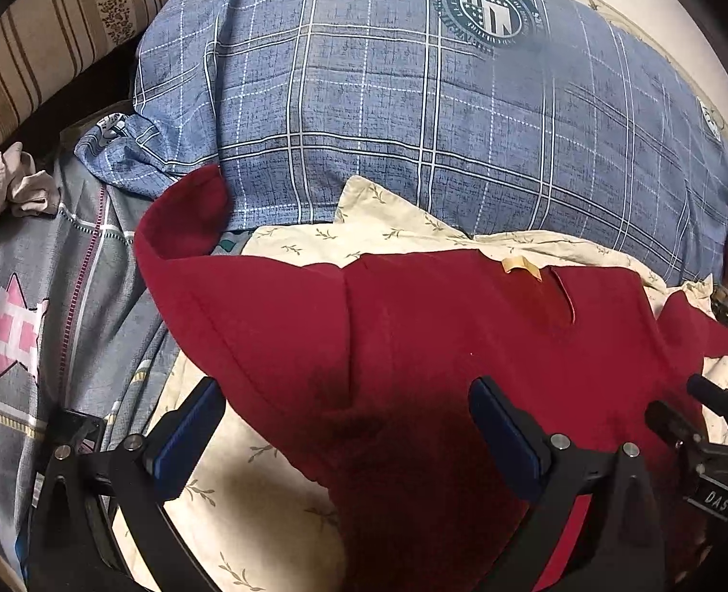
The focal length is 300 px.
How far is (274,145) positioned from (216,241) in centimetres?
12.8

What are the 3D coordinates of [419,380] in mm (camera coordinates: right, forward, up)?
(28, 142, -42)

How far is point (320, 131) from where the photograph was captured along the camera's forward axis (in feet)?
0.924

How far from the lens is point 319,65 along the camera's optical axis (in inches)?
10.17

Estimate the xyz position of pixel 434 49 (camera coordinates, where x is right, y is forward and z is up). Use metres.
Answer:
(0.086, 0.245, 0.282)

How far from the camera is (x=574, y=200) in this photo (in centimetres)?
28.8

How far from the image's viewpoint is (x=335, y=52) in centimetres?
25.3

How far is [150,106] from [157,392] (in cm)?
38.4

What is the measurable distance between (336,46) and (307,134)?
0.122m

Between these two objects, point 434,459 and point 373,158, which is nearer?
point 434,459

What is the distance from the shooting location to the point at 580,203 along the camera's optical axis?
288mm

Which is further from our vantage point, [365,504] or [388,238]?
[388,238]

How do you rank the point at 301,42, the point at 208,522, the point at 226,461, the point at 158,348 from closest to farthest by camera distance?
the point at 208,522 < the point at 226,461 < the point at 158,348 < the point at 301,42

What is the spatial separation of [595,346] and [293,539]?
0.253m

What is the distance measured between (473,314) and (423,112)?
0.745 feet

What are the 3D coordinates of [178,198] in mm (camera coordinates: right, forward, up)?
(-183, 240, 97)

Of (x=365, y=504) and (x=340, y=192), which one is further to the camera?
(x=340, y=192)

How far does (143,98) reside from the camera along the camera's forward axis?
260mm

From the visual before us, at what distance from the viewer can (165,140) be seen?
0.261 metres

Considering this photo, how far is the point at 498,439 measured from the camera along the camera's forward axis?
0.085 meters

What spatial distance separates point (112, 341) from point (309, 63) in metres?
0.352

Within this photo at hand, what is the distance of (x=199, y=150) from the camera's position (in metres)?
0.280

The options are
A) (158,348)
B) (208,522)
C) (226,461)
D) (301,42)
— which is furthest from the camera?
(301,42)
